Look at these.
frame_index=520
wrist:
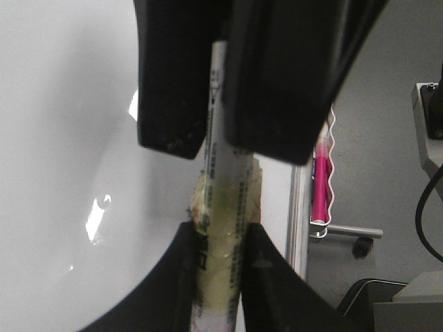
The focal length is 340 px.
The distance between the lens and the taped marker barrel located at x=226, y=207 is 10.0 centimeters.
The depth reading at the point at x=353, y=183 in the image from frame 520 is 108.4 centimeters.
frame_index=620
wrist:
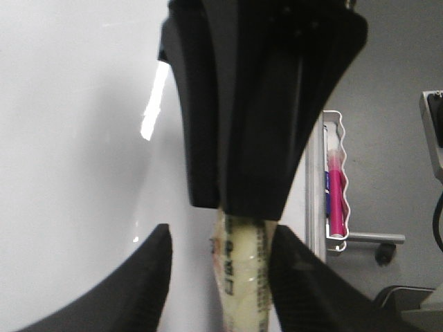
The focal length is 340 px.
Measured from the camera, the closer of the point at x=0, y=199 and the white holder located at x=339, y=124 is the point at x=0, y=199.
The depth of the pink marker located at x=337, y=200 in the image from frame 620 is 41.7 centimeters.
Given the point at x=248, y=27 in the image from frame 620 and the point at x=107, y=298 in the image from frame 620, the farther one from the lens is the point at x=248, y=27 in the image from frame 620.
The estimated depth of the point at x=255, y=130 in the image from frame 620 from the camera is 11.4 centimeters.
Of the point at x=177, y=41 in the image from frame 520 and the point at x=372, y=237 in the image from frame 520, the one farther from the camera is the point at x=372, y=237 in the image from frame 520.
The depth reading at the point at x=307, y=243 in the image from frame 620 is 26.1 centimeters.
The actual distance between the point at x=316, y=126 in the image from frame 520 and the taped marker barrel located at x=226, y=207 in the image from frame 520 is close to 4.1 centimeters.
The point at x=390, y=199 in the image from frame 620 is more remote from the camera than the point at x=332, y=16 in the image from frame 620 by 96.7 centimeters.
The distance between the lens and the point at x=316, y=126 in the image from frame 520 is 7.1 centimeters.
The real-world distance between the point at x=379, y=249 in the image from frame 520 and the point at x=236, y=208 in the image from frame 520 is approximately 101.2 centimeters.
